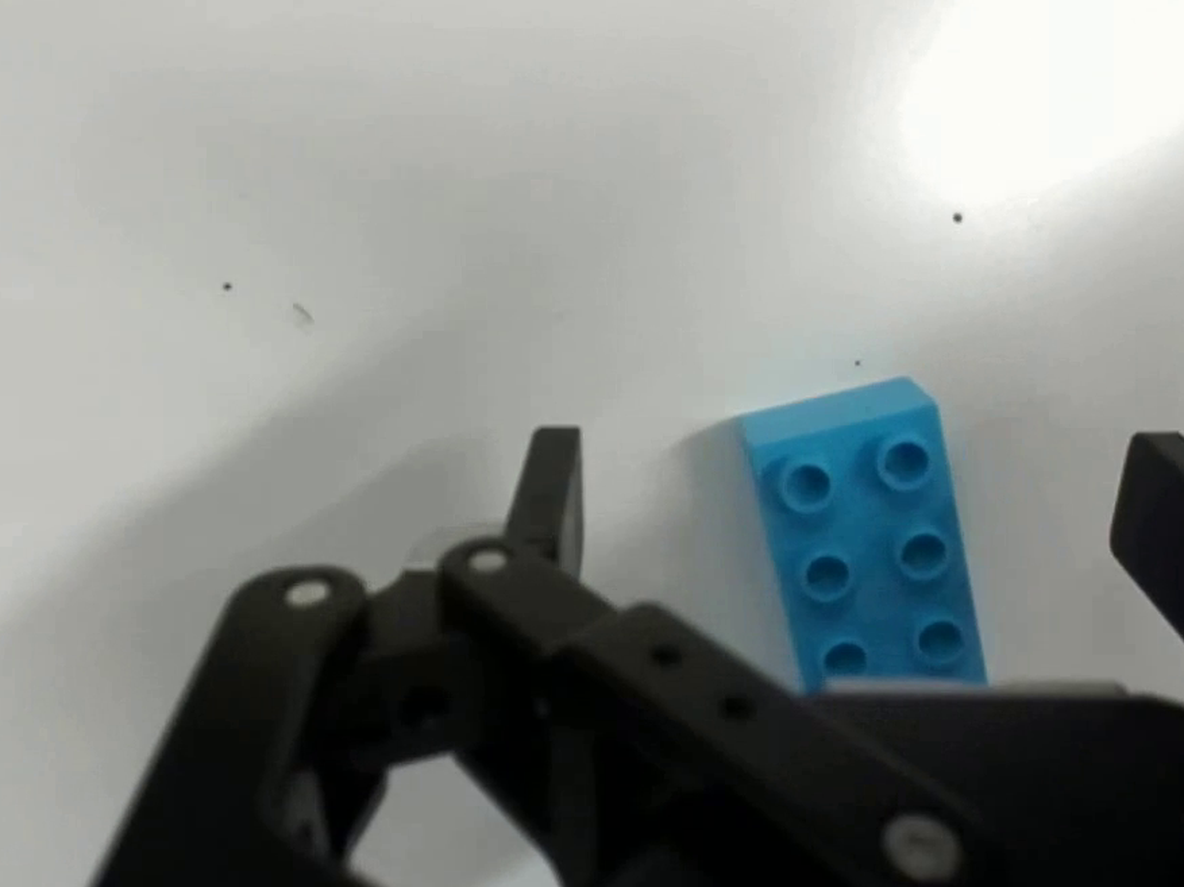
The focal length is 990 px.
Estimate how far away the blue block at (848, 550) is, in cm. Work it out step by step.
Real size ~ 3.4 cm
Edge pixels: (774, 566), (960, 527)
Size in the image = sqrt((960 - 774)**2 + (566 - 527)**2) = 190 px
Distance = focal length * real size / size in the image = 990 * 3.4 / 190 = 17.7 cm
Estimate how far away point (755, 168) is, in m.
0.182
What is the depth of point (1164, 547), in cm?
14.7
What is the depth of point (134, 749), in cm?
20.2
